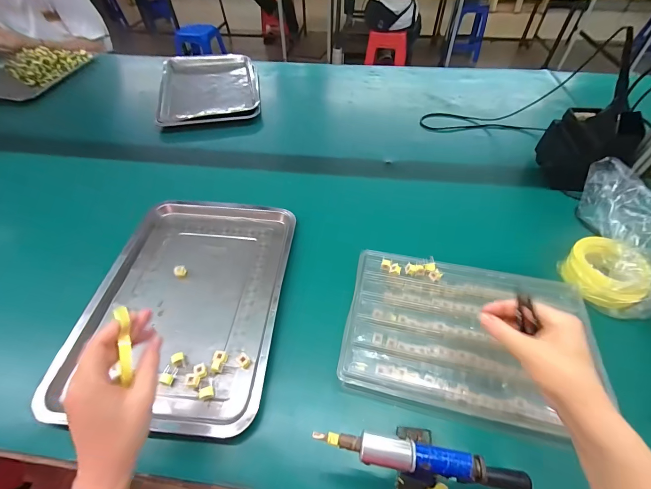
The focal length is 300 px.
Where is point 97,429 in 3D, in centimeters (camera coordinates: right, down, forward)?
(-19.5, 15.8, 25.8)

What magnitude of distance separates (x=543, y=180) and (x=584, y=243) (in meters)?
0.273

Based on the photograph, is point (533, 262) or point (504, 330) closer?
point (504, 330)

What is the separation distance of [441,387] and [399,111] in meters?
0.798

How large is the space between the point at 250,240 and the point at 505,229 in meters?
0.740

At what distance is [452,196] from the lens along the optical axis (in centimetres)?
95.5

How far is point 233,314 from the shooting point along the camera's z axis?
18.66 inches

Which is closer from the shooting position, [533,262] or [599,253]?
[599,253]

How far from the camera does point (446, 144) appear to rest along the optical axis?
0.924m

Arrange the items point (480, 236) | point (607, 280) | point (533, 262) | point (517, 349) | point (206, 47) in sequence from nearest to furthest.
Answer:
1. point (517, 349)
2. point (607, 280)
3. point (533, 262)
4. point (480, 236)
5. point (206, 47)

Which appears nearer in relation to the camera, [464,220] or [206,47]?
[464,220]

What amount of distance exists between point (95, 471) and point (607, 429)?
0.428 m

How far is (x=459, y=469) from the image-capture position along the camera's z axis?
25.1 centimetres

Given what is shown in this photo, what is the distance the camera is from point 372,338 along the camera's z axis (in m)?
0.431

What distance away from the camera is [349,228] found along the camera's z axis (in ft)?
3.405

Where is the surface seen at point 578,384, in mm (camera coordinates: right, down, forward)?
(228, 126, 271)

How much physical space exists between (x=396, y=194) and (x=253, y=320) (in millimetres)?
708

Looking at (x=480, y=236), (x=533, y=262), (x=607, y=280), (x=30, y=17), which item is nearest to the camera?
(x=607, y=280)

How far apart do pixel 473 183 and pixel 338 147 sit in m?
0.431

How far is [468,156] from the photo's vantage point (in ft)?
2.983

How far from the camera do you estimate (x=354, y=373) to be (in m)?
0.382

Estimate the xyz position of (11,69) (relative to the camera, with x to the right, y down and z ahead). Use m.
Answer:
(-0.996, -0.555, 0.954)

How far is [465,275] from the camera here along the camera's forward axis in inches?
19.26
